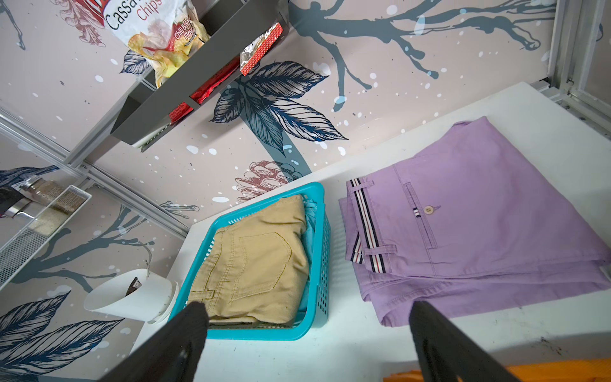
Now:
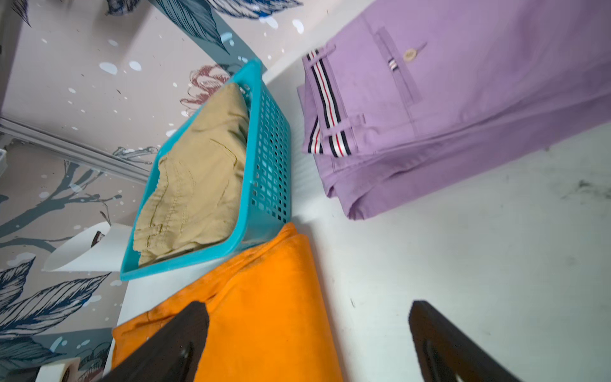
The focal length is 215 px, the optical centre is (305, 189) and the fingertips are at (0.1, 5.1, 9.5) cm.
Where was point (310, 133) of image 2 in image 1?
[353, 246]
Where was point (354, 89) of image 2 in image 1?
[387, 221]
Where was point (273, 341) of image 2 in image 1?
out of view
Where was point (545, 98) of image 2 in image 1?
[516, 274]
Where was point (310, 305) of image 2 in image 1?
out of view
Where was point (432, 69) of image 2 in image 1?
[445, 226]
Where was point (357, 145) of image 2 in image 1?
[391, 268]
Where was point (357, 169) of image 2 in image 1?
[388, 285]
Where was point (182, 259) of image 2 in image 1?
[246, 332]
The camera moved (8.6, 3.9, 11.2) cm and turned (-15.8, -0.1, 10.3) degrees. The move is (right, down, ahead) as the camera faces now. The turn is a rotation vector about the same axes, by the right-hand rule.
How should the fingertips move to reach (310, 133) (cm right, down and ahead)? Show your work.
In image 1: (353, 246)
Lens distortion: small
With the camera's turn undone = (353, 246) rotated by (15.8, 0.1, -10.3) degrees = (356, 177)
Shift in x = 356 - 310 = 46 px
Pixels from centre = 356 - 305 = 51 px
Depth = (focal length * move right - pixels from centre * move ahead) / shift = (215 * 8.6 - 51 * 11.2) / 46 = (1849 - 571.2) / 46 = 1277.8 / 46 = 27.8 cm
Right of the camera ~ 0.7 cm
Down from the camera ~ -6.7 cm
Offset = (right, down, depth) - fingertips = (0.7, -6.7, 27.8) - (0.1, 5.1, 9.5) = (0.6, -11.8, 18.3) cm
Would the fingertips close on that exact spot? no
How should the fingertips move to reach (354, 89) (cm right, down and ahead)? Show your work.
In image 1: (387, 221)
Lens distortion: small, but non-square pixels can throw off triangulation
Depth ~ 27.0 cm
Right of the camera ~ 6.2 cm
Down from the camera ~ -11.8 cm
Offset = (right, down, depth) - fingertips = (6.2, -11.8, 27.0) - (0.1, 5.1, 9.5) = (6.1, -16.9, 17.5) cm
Would the fingertips close on that exact spot? no
